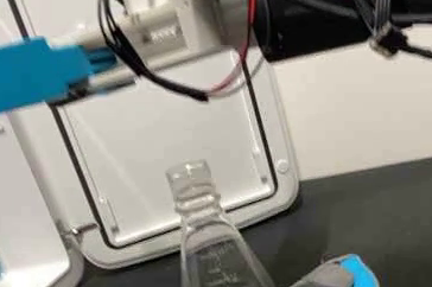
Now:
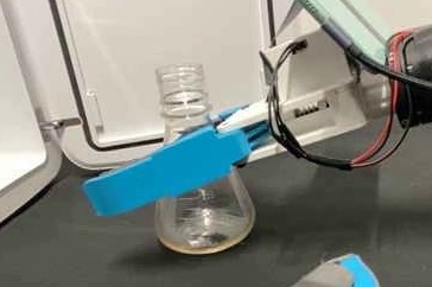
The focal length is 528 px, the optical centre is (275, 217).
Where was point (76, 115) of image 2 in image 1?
[92, 221]
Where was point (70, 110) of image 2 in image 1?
[87, 217]
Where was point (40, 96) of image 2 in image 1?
[59, 210]
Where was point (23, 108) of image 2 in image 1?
[44, 222]
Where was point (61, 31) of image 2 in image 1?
[71, 149]
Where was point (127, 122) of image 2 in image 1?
[139, 219]
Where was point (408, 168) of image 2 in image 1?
[404, 220]
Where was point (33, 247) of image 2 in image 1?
out of view
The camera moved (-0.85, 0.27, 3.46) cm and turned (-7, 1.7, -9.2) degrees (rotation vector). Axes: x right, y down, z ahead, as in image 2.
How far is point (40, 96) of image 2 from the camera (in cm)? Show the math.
Same point in image 1: (59, 210)
Lens distortion: too large to triangulate
Estimated depth: about 54.8 cm
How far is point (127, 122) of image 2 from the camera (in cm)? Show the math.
Same point in image 1: (139, 219)
Lens distortion: small
Corrected for the turn = (139, 219) rotated by (7, -1.7, 9.2) degrees = (128, 131)
Parallax in y = 131 - 122 = 9 px, too small to triangulate
Estimated depth: about 58.6 cm
